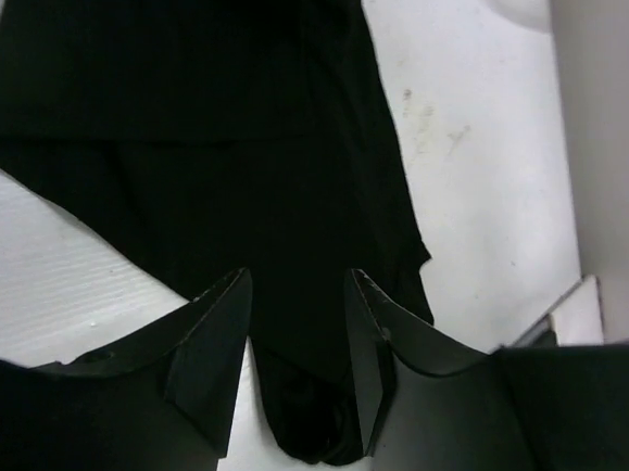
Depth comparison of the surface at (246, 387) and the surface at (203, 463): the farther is the surface at (246, 387).
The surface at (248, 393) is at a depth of 24 cm.
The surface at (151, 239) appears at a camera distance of 20 cm.
